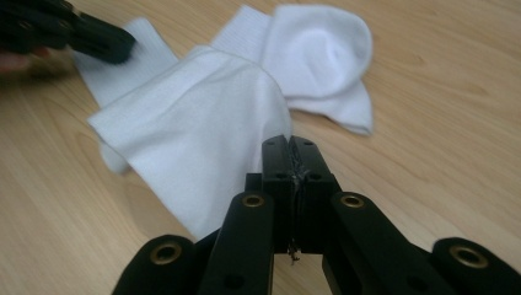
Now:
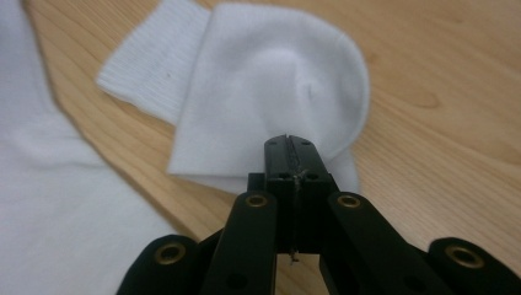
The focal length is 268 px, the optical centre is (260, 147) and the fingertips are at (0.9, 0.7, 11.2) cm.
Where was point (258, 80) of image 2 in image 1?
[303, 48]
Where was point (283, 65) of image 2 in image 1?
[318, 38]
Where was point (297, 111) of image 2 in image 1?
[328, 63]
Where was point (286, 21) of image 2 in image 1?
[320, 12]
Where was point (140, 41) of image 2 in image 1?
[229, 31]
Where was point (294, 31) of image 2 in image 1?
[324, 17]
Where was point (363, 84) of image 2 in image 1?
[368, 39]
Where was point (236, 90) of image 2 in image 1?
[290, 53]
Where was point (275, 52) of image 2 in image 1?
[313, 31]
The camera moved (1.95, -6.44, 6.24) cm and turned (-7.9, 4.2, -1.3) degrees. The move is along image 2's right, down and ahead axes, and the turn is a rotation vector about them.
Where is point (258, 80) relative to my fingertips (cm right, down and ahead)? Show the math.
Match in image 1: (303, 48)
Lens distortion: small
With the camera's turn undone = (303, 48) rotated by (7.9, -4.2, 1.3) degrees = (288, 6)
Disparity in y = 6 - 80 = -74 px
Pixels from centre = 6 - 147 = -141 px
Depth = (focal length * move down - pixels from centre * move ahead) / disparity = (268 * (-6.44) - (-141) * 6.24) / (-74) = (-1725.92 - (-879.84)) / (-74) = -846.08 / (-74) = 11.4 cm
Right of the camera = (x - centre x) * depth / focal length = (258 - 260) * 11.4 / 268 = -0.1 cm
Down from the camera = (y - centre y) * depth / focal length = (80 - 147) * 11.4 / 268 = -2.9 cm
From the fingertips = (right, down, depth) - fingertips = (-0.1, -2.9, 11.4) - (0.9, 0.7, 11.2) = (-1.0, -3.6, 0.2) cm
Between the fingers? no
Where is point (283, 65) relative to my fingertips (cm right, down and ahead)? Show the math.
Match in image 1: (318, 38)
Lens distortion: small
With the camera's turn undone = (318, 38) rotated by (7.9, -4.2, 1.3) degrees = (304, -5)
Disparity in y = -5 - 65 = -70 px
Pixels from centre = -5 - 147 = -152 px
Depth = (focal length * move down - pixels from centre * move ahead) / disparity = (268 * (-6.44) - (-152) * 6.24) / (-70) = (-1725.92 - (-948.48)) / (-70) = -777.44 / (-70) = 11.1 cm
Right of the camera = (x - centre x) * depth / focal length = (283 - 260) * 11.1 / 268 = 1.0 cm
Down from the camera = (y - centre y) * depth / focal length = (65 - 147) * 11.1 / 268 = -3.4 cm
From the fingertips = (right, down, depth) - fingertips = (1.0, -3.4, 11.1) - (0.9, 0.7, 11.2) = (0.1, -4.1, -0.1) cm
Between the fingers? no
